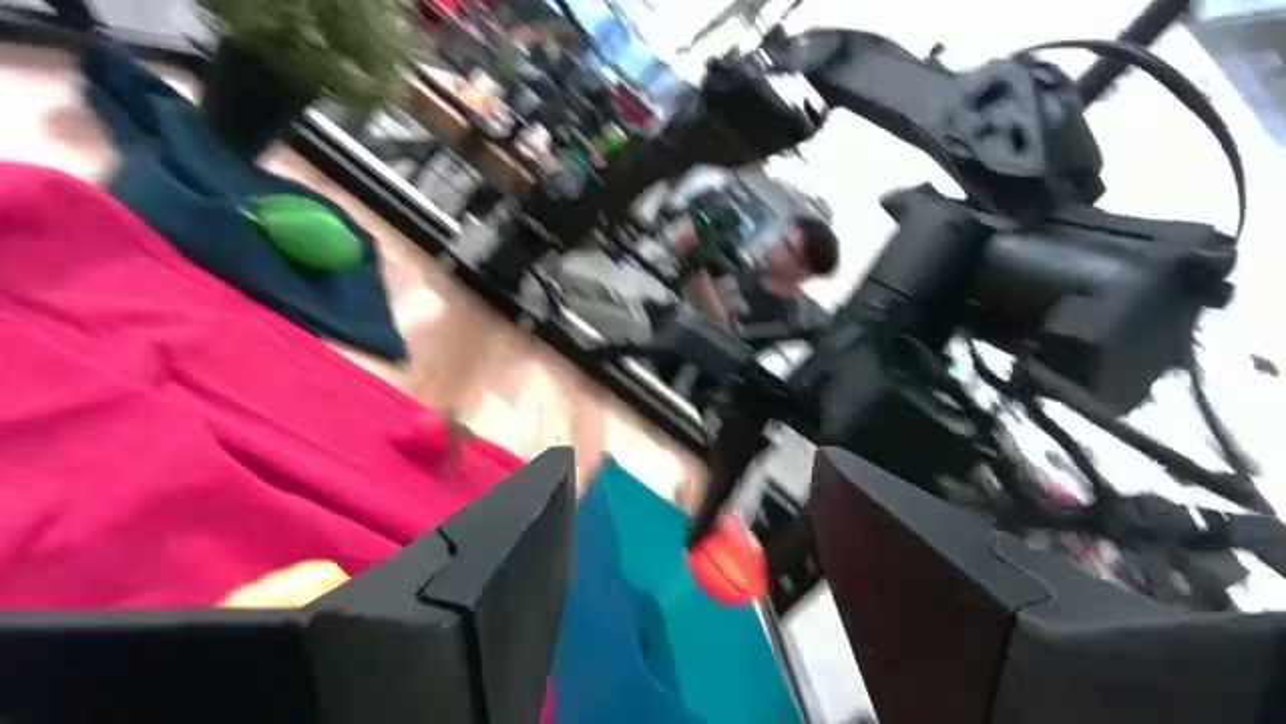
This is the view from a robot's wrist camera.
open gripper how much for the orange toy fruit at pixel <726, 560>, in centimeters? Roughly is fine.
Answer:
Approximately 4 centimeters.
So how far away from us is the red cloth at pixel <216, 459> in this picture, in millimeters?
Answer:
The depth is 274 millimeters.
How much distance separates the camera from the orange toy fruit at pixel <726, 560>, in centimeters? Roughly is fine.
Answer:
About 32 centimeters.
